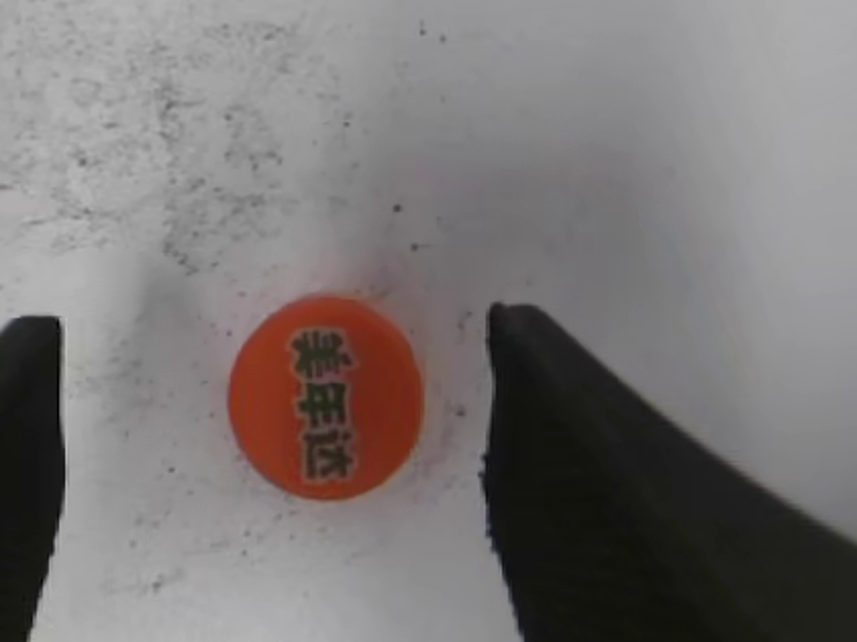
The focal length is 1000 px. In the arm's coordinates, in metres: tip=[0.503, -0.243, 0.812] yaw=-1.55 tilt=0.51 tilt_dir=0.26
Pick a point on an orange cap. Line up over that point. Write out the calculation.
Orange cap: at (323, 398)
Going straight down, the gripper lands at: (294, 368)
Gap right in the image ≈ 0.004 m
Gap up in the image ≈ -0.004 m
Image right, in the arm's axes = (cos(yaw), sin(yaw)) = (cos(-1.55), sin(-1.55)) = (0.021, -1.000)
Image up, in the arm's axes = (-sin(yaw), cos(yaw)) = (1.000, 0.021)
Move = gap right × image right + gap up × image up = 0.004 × (0.021, -1.000) + (-0.004) × (1.000, 0.021) = (-0.004, -0.004) m
Target = tip + move = (0.503, -0.243) + (-0.004, -0.004) = (0.499, -0.247) m
Length of the move = √((-0.004)² + (-0.004)²) = 0.006 m
Lined up before the move (within 0.02 m)? 0.006 < 0.02, so yes
